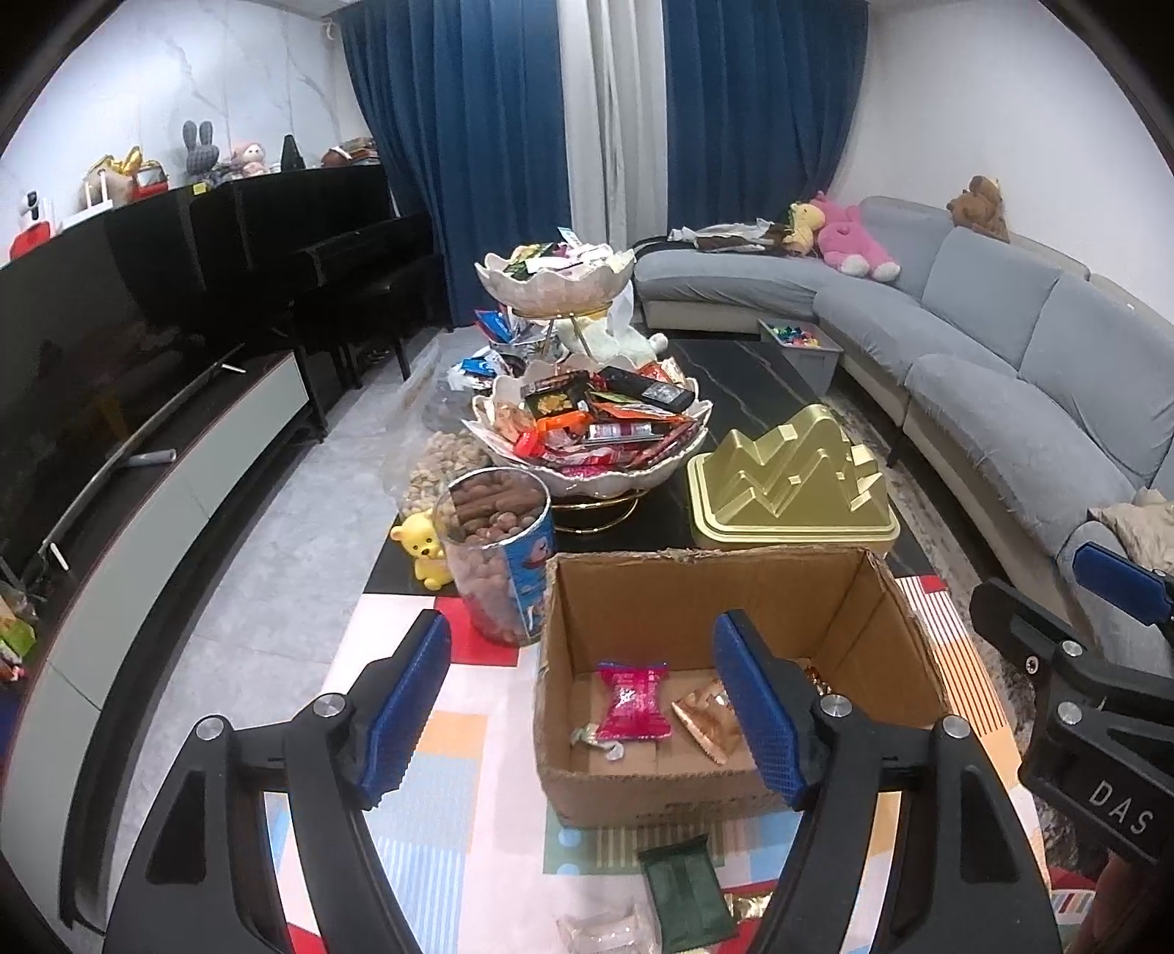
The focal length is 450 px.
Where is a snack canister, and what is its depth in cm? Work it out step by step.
Pixel: (495, 521)
Endpoints: (487, 468), (509, 644)
Size in pixels = √((509 - 487)² + (644 - 468)²) = 177 px
Real size ≈ 16.3 cm
Distance from the camera = focal length · real size / size in pixels = 450 · 16.3 / 177 = 41.4 cm
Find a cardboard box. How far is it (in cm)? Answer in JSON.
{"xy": [833, 607], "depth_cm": 31.8}
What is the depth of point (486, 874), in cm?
24.6
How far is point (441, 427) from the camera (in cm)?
53.1
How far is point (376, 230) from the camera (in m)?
1.562
